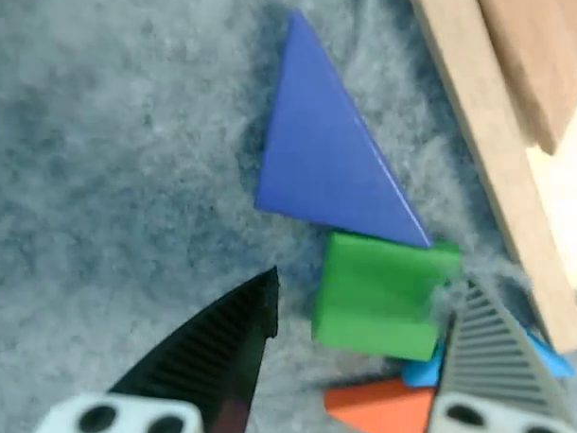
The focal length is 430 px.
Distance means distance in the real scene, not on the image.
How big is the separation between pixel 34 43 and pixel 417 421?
5.84 inches

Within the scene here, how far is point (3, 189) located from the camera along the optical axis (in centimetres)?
12.1

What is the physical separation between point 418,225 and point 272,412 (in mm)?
85

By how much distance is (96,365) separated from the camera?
14.4 centimetres

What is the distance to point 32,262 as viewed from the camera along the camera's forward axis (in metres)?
0.130

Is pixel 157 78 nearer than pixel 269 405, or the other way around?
pixel 157 78

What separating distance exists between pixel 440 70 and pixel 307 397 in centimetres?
10.8

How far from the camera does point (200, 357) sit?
93 millimetres

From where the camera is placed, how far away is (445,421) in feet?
0.230

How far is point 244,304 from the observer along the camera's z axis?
11.1 cm

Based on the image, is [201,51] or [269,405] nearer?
[201,51]

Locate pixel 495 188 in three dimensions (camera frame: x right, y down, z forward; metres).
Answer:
(0.049, -0.007, 0.102)

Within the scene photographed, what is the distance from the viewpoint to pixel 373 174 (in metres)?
0.103

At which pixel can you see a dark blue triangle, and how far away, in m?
[321, 158], 0.103 m

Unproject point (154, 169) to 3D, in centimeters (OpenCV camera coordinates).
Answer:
(-3.6, -1.3, 11.6)

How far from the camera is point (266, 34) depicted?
10.1 centimetres

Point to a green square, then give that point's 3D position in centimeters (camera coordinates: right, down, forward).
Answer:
[382,294], at (2.6, 2.1, 11.6)

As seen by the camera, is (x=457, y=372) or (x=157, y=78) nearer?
(x=457, y=372)

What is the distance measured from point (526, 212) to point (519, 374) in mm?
41
